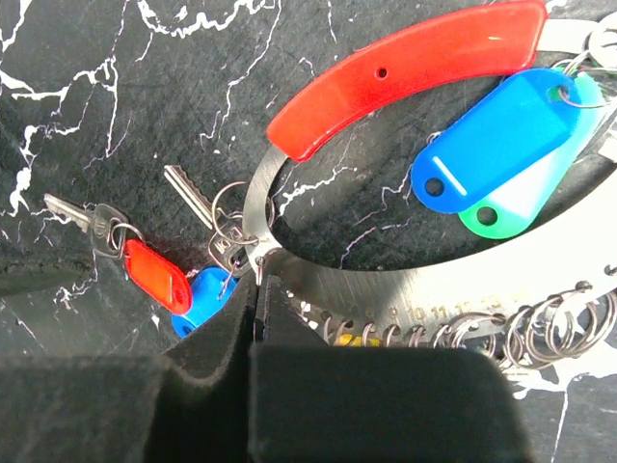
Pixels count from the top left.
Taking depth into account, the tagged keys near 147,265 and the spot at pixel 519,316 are 14 centimeters apart.
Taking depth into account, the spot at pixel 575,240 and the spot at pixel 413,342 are 6 centimeters apart.
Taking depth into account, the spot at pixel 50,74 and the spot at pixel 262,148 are 10 centimeters apart.
